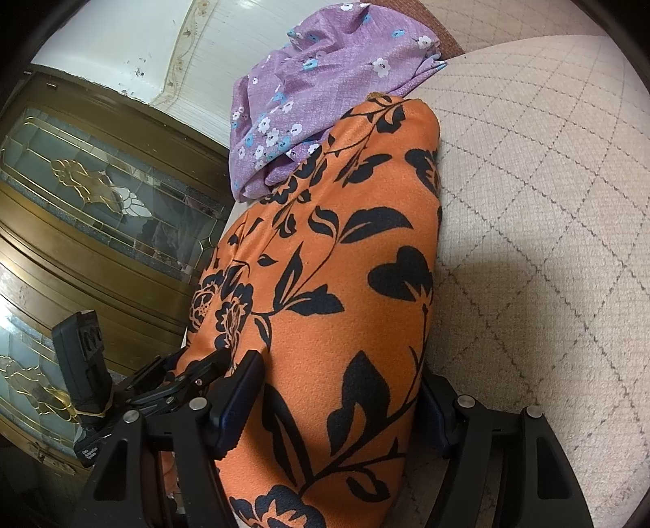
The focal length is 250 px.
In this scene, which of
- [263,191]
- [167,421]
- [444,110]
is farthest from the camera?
[263,191]

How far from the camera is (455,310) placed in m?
0.10

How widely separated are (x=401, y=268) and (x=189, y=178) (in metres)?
1.02

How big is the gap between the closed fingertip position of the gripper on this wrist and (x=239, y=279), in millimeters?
95

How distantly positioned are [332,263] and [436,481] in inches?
4.13

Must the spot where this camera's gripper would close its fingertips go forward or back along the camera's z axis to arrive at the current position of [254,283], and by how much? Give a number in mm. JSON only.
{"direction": "forward", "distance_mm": 27}

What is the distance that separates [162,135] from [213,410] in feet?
3.63

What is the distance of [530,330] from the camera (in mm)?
74

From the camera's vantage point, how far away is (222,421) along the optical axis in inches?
2.59

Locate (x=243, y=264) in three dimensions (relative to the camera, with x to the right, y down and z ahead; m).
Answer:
(-0.066, -0.016, 0.188)

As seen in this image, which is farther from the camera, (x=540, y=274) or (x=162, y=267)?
(x=162, y=267)

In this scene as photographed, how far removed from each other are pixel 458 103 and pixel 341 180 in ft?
0.50

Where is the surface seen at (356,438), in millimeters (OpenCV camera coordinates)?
(9, 50, 69)

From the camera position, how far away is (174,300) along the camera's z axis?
82.4cm

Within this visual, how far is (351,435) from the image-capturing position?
7.0 cm

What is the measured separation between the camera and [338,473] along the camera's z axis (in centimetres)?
6.7

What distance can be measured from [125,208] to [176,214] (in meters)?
0.22

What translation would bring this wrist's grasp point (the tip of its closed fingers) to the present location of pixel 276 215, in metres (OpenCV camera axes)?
(-0.040, -0.088, 0.050)

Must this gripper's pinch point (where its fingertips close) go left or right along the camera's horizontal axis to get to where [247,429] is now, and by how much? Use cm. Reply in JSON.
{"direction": "left", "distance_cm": 3.7}

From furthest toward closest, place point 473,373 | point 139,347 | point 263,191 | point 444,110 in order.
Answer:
point 139,347, point 263,191, point 444,110, point 473,373

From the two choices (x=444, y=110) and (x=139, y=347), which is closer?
(x=444, y=110)

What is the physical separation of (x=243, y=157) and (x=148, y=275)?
2.324ft

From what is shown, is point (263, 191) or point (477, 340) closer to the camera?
point (477, 340)

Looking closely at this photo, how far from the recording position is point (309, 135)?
0.27 metres

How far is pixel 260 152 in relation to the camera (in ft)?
1.00

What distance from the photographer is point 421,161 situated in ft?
0.34

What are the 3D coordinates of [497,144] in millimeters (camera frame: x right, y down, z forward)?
(109, -89, 114)
